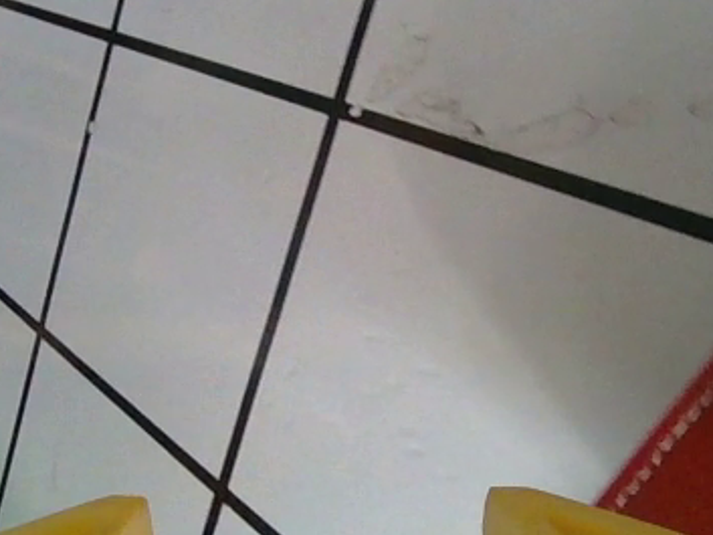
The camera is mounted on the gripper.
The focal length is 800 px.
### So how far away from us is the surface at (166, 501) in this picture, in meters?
About 0.216 meters.

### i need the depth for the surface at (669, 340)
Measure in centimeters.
Estimated at 13.6 centimeters.

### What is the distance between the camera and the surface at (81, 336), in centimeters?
It's about 24.6 centimeters away.

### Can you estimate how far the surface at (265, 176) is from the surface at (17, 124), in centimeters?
13.2 centimeters

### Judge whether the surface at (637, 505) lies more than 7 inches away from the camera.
No

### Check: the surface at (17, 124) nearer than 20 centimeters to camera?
No

